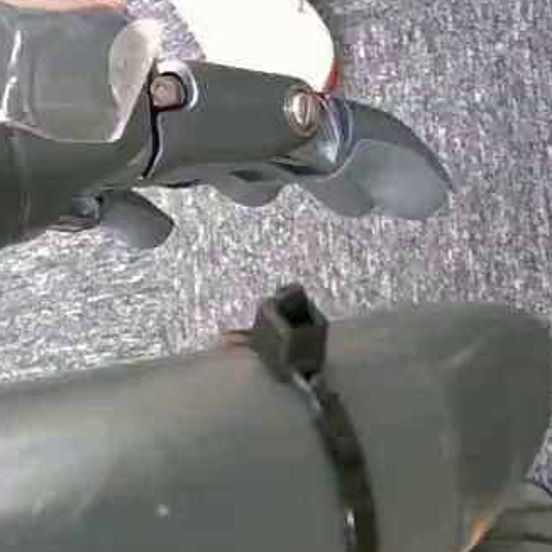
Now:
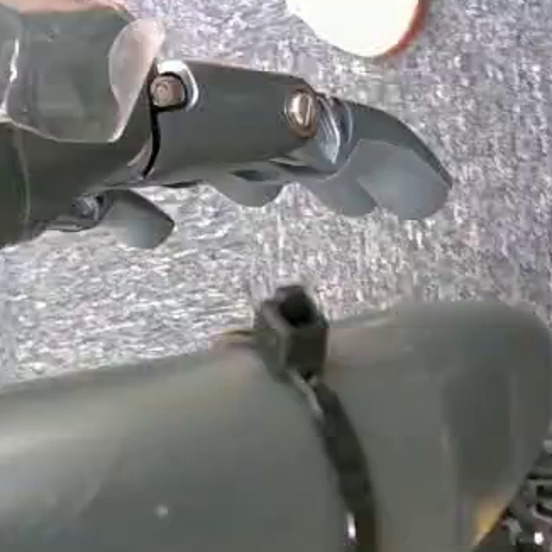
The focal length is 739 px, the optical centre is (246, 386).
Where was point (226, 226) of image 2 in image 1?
[141, 271]
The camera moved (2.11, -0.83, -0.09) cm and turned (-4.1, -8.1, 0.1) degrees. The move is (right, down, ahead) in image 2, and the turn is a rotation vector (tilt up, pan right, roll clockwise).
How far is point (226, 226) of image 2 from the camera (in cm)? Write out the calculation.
Same point in image 1: (141, 271)
Lens distortion: small
With the camera's turn undone = (141, 271) rotated by (4.1, 8.1, -0.1) degrees = (245, 218)
Disparity in x = 245 - 226 = 19 px
Pixels from centre = 245 - 246 = -1 px
Depth = (focal length × move right - pixels from centre × move ahead) / disparity = (739 × 2.11 - (-1) × (-0.09)) / 19 = (1559.29 - 0.09) / 19 = 1559.2 / 19 = 82.1 cm
